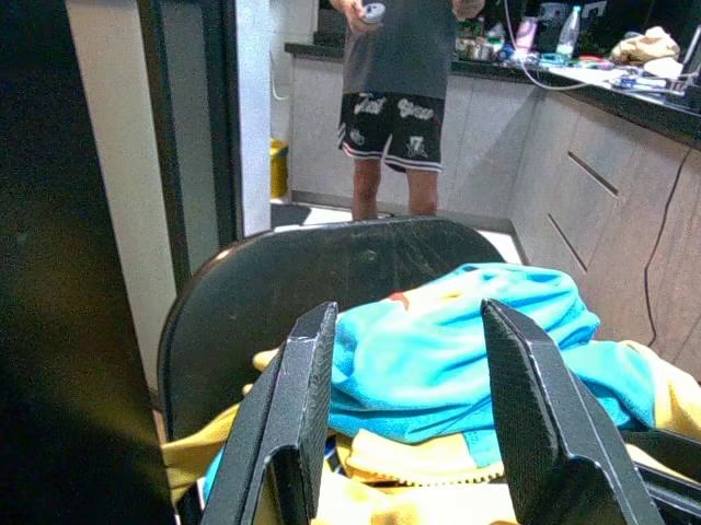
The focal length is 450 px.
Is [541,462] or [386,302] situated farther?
[386,302]

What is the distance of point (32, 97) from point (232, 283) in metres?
0.237

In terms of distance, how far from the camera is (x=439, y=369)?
0.227 meters

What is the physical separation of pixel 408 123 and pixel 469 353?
3.283 ft

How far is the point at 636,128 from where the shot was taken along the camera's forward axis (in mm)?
1062

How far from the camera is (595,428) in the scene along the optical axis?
7.1 cm

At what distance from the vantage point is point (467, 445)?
0.203 metres

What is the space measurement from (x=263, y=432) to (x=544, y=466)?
1.78 inches

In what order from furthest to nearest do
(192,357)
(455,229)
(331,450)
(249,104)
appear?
(249,104) > (455,229) > (192,357) > (331,450)

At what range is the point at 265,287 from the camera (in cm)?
41.9

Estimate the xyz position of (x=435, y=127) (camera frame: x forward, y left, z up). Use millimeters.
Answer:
(1169, -208, 351)

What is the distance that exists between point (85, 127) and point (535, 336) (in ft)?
0.761

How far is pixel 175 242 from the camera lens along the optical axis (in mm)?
825

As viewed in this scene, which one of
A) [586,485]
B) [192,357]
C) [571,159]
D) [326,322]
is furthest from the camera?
[571,159]

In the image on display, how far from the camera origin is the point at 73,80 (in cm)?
21.0

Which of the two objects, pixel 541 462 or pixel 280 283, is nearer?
pixel 541 462

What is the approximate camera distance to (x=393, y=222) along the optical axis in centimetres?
46.8

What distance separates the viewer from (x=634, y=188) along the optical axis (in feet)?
3.378

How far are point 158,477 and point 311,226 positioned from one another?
0.249 meters

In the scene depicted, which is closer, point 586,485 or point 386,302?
point 586,485

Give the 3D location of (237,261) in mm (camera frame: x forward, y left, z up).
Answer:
(408, 108, 0)

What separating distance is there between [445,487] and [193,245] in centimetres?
77.7

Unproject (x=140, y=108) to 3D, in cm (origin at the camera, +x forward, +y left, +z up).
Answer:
(72.2, 34.8, 24.8)
